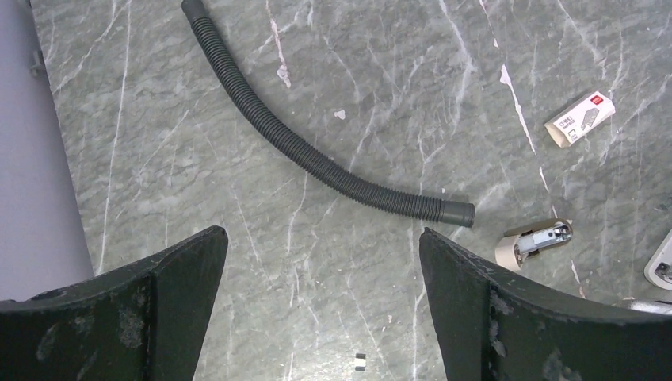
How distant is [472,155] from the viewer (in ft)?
1.176

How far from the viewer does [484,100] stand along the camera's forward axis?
0.360 m

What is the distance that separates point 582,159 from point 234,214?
1.222ft

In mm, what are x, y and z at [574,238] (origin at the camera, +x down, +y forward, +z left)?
(47, 345, -243)

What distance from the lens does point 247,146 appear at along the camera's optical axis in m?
0.382

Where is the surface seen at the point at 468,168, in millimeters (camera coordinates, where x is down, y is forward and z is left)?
(-25, 358, -140)

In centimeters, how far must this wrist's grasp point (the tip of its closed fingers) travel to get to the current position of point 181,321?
6.4

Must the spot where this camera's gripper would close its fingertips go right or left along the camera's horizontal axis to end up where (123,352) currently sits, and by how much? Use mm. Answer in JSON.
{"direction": "left", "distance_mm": 42}

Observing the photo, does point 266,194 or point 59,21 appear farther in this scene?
point 59,21

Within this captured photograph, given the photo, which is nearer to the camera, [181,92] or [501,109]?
[501,109]

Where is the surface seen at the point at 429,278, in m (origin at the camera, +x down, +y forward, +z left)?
(0.033, 0.131, -0.036)

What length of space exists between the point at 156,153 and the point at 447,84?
0.334m

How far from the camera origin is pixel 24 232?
0.348 metres

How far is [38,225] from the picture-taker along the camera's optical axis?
36.4 centimetres

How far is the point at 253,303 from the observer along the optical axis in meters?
0.372

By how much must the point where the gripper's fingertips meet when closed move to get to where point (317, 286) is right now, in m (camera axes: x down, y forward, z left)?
(0.082, 0.217, 0.013)

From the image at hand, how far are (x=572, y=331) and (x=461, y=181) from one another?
0.322 m

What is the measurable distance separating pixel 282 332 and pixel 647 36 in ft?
1.604

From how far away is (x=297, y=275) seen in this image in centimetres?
36.9

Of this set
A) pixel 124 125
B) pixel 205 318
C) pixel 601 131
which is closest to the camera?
pixel 205 318

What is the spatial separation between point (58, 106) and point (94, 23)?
11.0 cm

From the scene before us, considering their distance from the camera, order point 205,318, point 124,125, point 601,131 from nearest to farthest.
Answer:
point 205,318 < point 601,131 < point 124,125

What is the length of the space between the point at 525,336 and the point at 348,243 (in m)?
0.302

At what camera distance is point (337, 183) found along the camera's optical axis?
0.351m

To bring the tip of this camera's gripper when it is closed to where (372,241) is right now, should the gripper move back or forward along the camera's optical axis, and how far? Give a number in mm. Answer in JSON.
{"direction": "forward", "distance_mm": 214}

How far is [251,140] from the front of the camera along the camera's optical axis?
1.253 ft

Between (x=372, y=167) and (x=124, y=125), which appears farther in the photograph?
(x=124, y=125)
